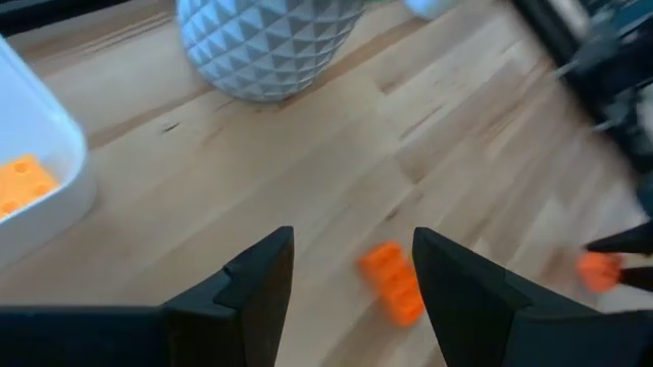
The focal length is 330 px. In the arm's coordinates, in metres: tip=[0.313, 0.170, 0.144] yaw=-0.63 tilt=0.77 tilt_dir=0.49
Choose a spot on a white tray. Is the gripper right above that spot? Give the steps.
White tray: pixel (42, 167)
Where the gripper would land: (261, 275)
Offset right in the image ≈ -0.140 m
Offset up in the image ≈ 0.059 m
Image right, in the arm's axes = (cos(yaw), sin(yaw)) = (cos(-0.63), sin(-0.63)) = (0.808, -0.589)
Image up, in the arm's axes = (-sin(yaw), cos(yaw)) = (0.589, 0.808)
Move = offset right * image right + offset up * image up = -0.140 * (0.808, -0.589) + 0.059 * (0.589, 0.808) = (-0.078, 0.130) m
Goal = tip + move = (0.313, 0.170) + (-0.078, 0.130) = (0.235, 0.300) m
Distance to move = sqrt((-0.078)^2 + 0.130^2) = 0.152 m
Lined up (within 0.02 m)? 0.152 >= 0.02, so no
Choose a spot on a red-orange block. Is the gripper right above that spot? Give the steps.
Red-orange block: pixel (393, 282)
Where the gripper would land: (261, 275)
Offset right in the image ≈ 0.107 m
Offset up in the image ≈ -0.004 m
Image right, in the arm's axes = (cos(yaw), sin(yaw)) = (cos(-0.63), sin(-0.63)) = (0.808, -0.589)
Image up, in the arm's axes = (-sin(yaw), cos(yaw)) = (0.589, 0.808)
Move = offset right * image right + offset up * image up = 0.107 * (0.808, -0.589) + (-0.004) * (0.589, 0.808) = (0.084, -0.066) m
Goal = tip + move = (0.313, 0.170) + (0.084, -0.066) = (0.397, 0.104) m
Distance to move = sqrt(0.084^2 + (-0.066)^2) = 0.107 m
Lined up (within 0.02 m)? 0.107 >= 0.02, so no
